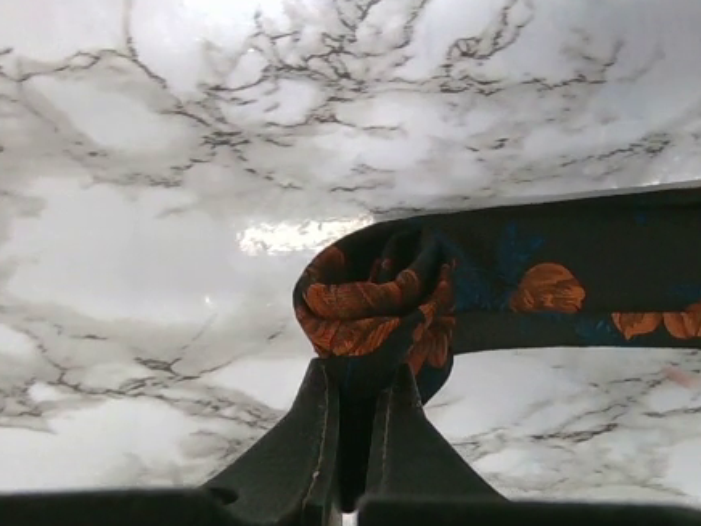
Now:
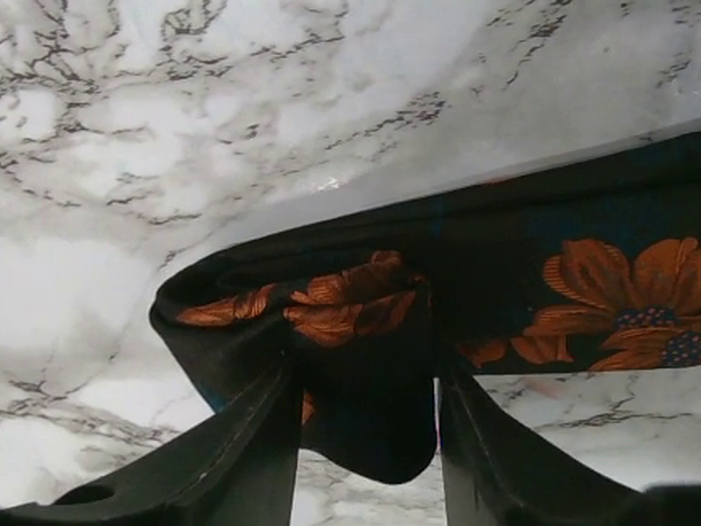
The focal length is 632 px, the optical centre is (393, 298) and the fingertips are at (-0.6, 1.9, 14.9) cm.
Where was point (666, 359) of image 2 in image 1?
out of view
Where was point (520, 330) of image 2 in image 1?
[686, 306]
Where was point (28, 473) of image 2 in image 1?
[109, 460]
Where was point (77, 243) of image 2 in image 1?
[282, 224]
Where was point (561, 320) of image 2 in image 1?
out of view
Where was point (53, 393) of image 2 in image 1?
[185, 372]
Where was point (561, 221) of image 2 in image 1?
out of view
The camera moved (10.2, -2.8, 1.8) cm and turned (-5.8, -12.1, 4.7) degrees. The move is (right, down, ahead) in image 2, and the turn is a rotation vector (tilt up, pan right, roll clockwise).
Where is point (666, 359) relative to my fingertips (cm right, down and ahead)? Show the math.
Match in image 1: out of view, so can't triangulate
Estimated depth ≈ 14.9 cm
Right of the camera = (x − centre x) × depth / focal length = (666 − 393) × 14.9 / 632 = 6.4 cm
Down from the camera = (y − centre y) × depth / focal length = (359 − 298) × 14.9 / 632 = 1.4 cm
From the fingertips = (right, down, depth) − fingertips = (6.4, 1.4, 14.9) − (-0.6, 1.9, 14.9) = (7.0, -0.5, 0.0) cm
Between the fingers? no
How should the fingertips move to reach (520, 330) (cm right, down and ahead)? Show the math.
Match in image 1: (686, 306)
Lens distortion: small
With the camera's turn undone = (686, 306) rotated by (5.8, 12.1, -4.7) degrees = (868, 205)
Shift in x = 868 − 520 = 348 px
Pixels from centre = 868 − 393 = 475 px
Depth = (focal length × move right − pixels from centre × move ahead) / shift = (632 × 10.2 − 475 × 1.8) / 348 = (6446.4 − 855) / 348 = 5591.4 / 348 = 16.1 cm
Right of the camera = (x − centre x) × depth / focal length = (520 − 393) × 16.1 / 632 = 3.2 cm
Down from the camera = (y − centre y) × depth / focal length = (330 − 298) × 16.1 / 632 = 0.8 cm
From the fingertips = (right, down, depth) − fingertips = (3.2, 0.8, 16.1) − (-0.6, 1.9, 14.9) = (3.8, -1.1, 1.2) cm
Between the fingers? no
